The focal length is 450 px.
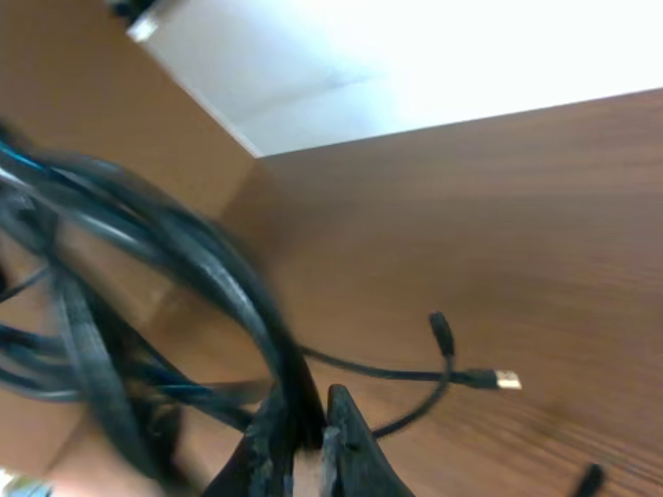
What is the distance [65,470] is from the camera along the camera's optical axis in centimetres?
79.7

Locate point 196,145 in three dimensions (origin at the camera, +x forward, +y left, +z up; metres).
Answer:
(1.016, 0.309, 0.236)

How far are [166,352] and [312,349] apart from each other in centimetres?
37.3

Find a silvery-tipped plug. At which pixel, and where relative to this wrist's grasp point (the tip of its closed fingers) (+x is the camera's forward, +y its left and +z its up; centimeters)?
[506, 380], offset (31.1, -15.9, -8.4)

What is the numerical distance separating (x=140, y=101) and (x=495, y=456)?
911mm

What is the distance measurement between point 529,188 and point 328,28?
1.207 ft

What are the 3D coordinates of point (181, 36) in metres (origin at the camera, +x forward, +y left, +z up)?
(0.845, 0.288, 0.406)

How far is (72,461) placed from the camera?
799mm

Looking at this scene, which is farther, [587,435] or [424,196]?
[424,196]

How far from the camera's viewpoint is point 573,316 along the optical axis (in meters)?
0.403

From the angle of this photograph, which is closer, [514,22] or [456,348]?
[456,348]

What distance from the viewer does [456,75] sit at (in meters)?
0.612

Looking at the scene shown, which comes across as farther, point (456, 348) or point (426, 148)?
point (426, 148)

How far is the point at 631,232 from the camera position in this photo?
41.6 cm

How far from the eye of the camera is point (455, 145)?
2.154 feet

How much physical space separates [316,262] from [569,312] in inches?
14.72

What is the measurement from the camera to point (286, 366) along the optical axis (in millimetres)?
86

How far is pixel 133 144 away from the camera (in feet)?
3.030
